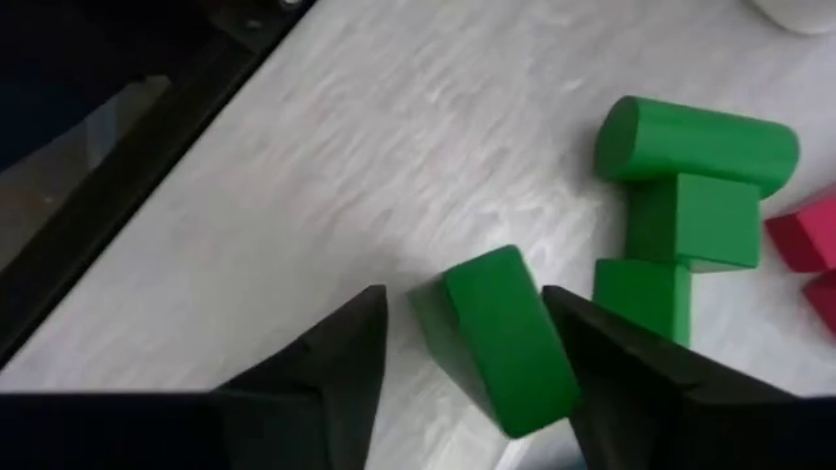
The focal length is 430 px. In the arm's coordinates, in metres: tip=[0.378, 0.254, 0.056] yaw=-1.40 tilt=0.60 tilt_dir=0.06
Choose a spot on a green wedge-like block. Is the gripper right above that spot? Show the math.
Green wedge-like block: at (503, 341)
Going straight down, the gripper lands at: (457, 306)
Gap right in the image ~ 0.001 m
Gap up in the image ~ -0.008 m
Image right, in the arm's axes = (cos(yaw), sin(yaw)) = (cos(-1.40), sin(-1.40)) = (0.170, -0.985)
Image up, in the arm's axes = (-sin(yaw), cos(yaw)) = (0.985, 0.170)
Move = gap right * image right + gap up * image up = 0.001 * (0.170, -0.985) + (-0.008) * (0.985, 0.170) = (-0.008, -0.002) m
New position = tip + move = (0.378, 0.254) + (-0.008, -0.002) = (0.370, 0.252) m
Length of the move = sqrt((-0.008)**2 + (-0.002)**2) = 0.008 m
Lined up (within 0.02 m)? 0.008 < 0.02, so yes
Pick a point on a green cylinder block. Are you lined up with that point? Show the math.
Green cylinder block: at (695, 141)
Going straight down, the gripper lands at: (457, 306)
Gap right in the image ~ 0.088 m
Gap up in the image ~ 0.059 m
Image right, in the arm's axes = (cos(yaw), sin(yaw)) = (cos(-1.40), sin(-1.40)) = (0.170, -0.985)
Image up, in the arm's axes = (-sin(yaw), cos(yaw)) = (0.985, 0.170)
Move = gap right * image right + gap up * image up = 0.088 * (0.170, -0.985) + 0.059 * (0.985, 0.170) = (0.073, -0.077) m
New position = tip + move = (0.378, 0.254) + (0.073, -0.077) = (0.451, 0.177) m
Length of the move = sqrt(0.073**2 + (-0.077)**2) = 0.106 m
Lined up (within 0.02 m)? 0.106 >= 0.02, so no
